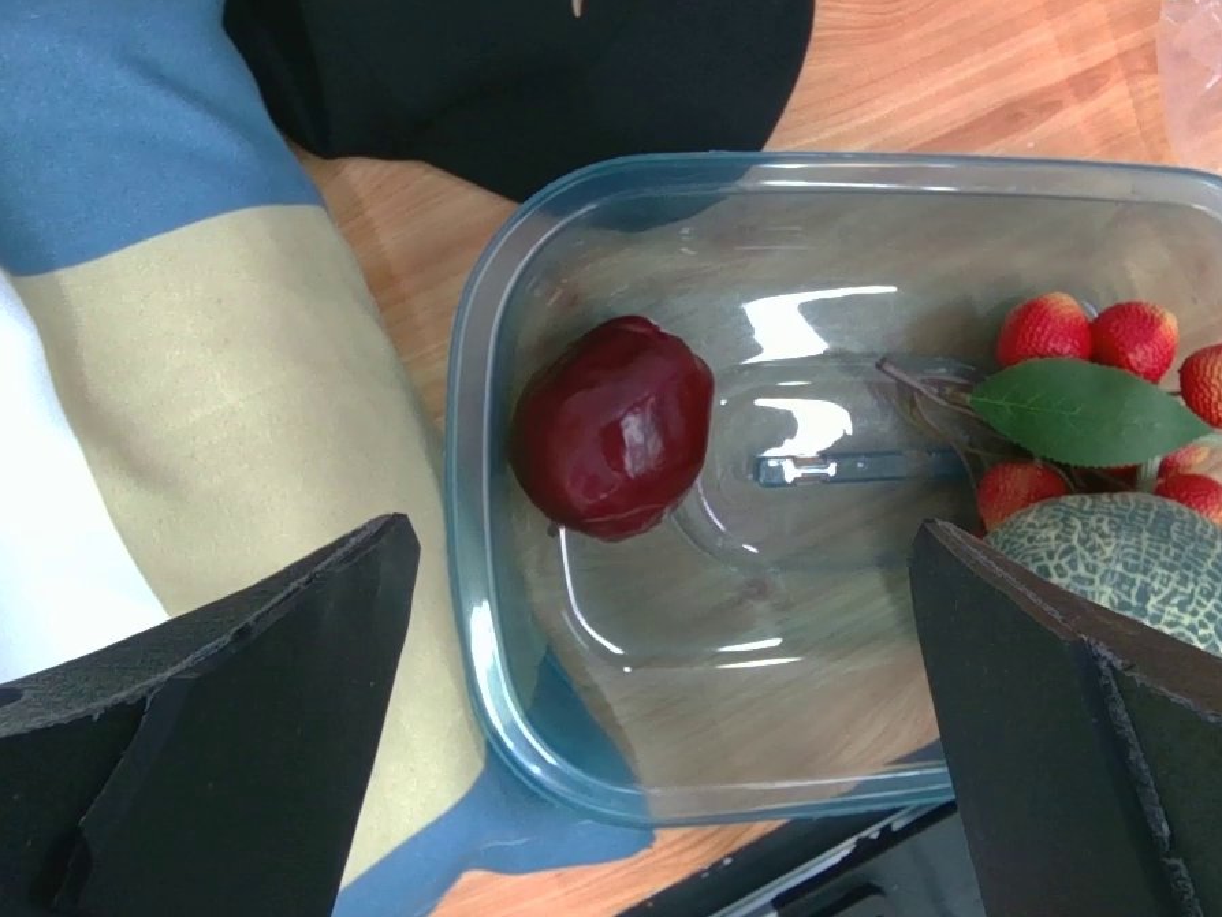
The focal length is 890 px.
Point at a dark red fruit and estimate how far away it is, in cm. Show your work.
Pixel: (608, 429)
Opposite edges: (538, 508), (692, 353)
Apparent size = √((692 − 538)² + (508 − 353)²) = 218 px
True size ≈ 8.3 cm
Distance = focal length × true size / apparent size = 890 × 8.3 / 218 = 33.9 cm
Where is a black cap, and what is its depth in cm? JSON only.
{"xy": [511, 58], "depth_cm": 31.6}
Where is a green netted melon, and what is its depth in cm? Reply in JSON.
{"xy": [1120, 545], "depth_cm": 29.7}
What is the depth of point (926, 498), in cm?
42.9
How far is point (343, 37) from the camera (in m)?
0.290
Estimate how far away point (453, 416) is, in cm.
30.5
